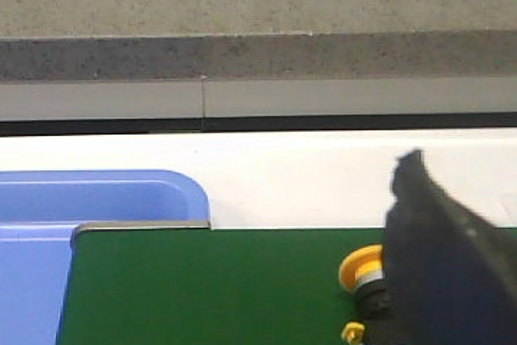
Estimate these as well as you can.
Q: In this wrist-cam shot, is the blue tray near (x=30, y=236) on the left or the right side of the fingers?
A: That's left.
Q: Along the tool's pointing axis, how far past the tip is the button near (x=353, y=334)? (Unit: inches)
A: Estimated 6.9 in.
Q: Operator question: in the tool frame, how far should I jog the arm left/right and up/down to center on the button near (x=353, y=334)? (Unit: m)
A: Aligning the claw with the button near (x=353, y=334) in the end effector's frame takes 0.084 m to the right and 0.160 m down.
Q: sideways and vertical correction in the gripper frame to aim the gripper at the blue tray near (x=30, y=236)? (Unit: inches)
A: Go 3.8 in to the left and 7.8 in down.
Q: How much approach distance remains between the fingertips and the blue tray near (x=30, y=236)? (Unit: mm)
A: 317 mm ahead.
